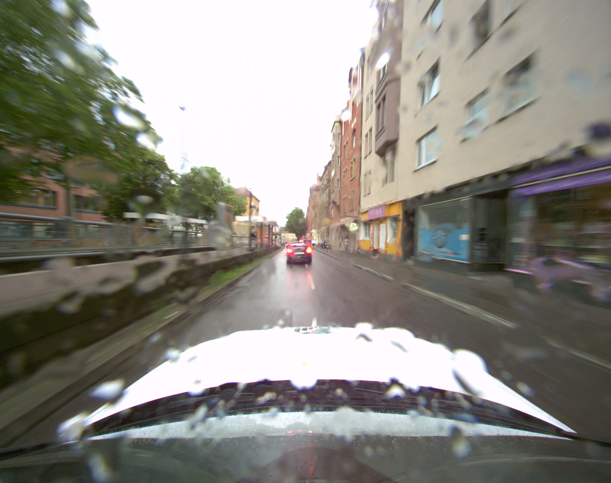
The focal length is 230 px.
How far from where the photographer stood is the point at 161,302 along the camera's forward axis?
15.4 feet

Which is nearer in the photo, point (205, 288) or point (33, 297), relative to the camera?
point (33, 297)

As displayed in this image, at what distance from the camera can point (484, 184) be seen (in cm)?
748

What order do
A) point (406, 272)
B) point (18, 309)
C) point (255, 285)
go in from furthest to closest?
point (406, 272) → point (255, 285) → point (18, 309)

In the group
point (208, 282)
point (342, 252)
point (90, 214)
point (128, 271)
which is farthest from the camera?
point (90, 214)

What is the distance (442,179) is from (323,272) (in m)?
6.58

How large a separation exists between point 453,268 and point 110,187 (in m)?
32.5

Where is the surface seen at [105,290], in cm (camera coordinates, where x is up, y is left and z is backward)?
(-73, 296, -331)

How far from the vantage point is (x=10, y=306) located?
95.6 inches

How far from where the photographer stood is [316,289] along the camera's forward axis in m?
7.45

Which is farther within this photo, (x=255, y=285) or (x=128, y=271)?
(x=255, y=285)

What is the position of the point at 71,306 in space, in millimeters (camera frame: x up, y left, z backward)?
(-771, 2794, -2677)

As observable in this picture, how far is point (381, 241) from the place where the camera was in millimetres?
16127

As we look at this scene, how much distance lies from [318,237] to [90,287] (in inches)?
2149

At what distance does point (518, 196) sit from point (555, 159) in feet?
3.72

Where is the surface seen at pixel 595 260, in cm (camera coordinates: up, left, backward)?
(-45, -640, -513)

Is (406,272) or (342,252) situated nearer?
(406,272)

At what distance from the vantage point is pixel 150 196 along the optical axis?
27669 millimetres

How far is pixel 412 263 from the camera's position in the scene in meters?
12.4

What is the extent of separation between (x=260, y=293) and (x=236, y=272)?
11.3 ft

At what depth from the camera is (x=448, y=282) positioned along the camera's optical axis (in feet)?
24.3

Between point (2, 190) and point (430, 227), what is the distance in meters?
30.6

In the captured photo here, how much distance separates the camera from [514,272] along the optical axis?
635cm
